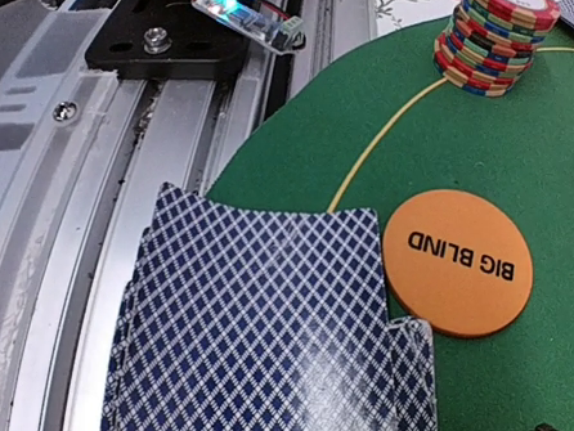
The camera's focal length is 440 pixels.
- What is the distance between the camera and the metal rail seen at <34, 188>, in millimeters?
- Its depth is about 140 millimeters.
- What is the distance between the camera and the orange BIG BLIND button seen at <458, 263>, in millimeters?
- Its depth is about 120 millimeters.
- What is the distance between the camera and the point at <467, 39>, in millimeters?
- Its depth is about 156 millimeters.
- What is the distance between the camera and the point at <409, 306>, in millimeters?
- Its depth is about 114 millimeters.
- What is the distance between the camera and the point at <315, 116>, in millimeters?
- Its depth is about 156 millimeters.
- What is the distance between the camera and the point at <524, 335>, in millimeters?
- Its depth is about 113 millimeters.
